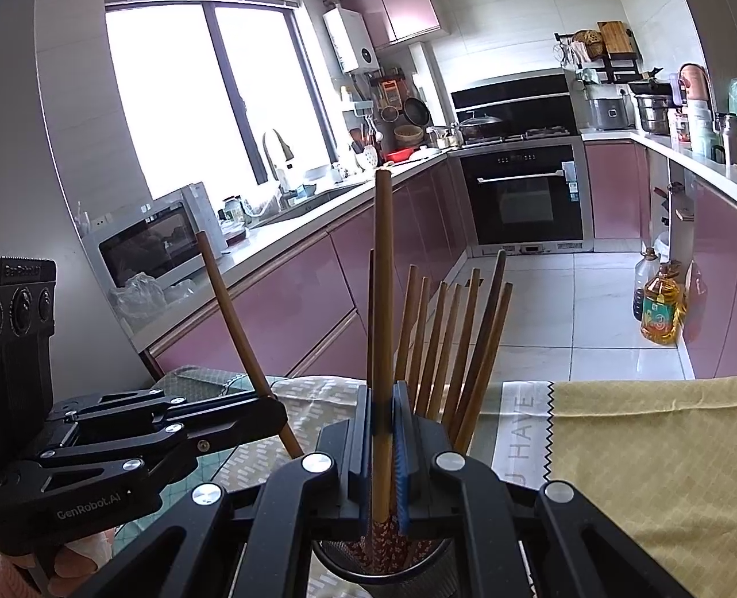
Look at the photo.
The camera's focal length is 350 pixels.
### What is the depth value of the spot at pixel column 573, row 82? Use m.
About 1.82 meters

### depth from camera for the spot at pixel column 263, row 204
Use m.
About 1.53 meters

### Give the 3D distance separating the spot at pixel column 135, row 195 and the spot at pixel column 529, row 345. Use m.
About 1.77 meters

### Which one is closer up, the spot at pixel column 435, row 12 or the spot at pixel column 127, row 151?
The spot at pixel column 127, row 151

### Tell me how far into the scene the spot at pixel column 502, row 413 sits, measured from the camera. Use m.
About 0.30 meters

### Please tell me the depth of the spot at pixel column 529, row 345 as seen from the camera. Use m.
About 1.45 meters

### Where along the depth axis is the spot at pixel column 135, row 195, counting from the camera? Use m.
About 1.10 meters

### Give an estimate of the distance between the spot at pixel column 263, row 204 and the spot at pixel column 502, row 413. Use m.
About 1.47 meters

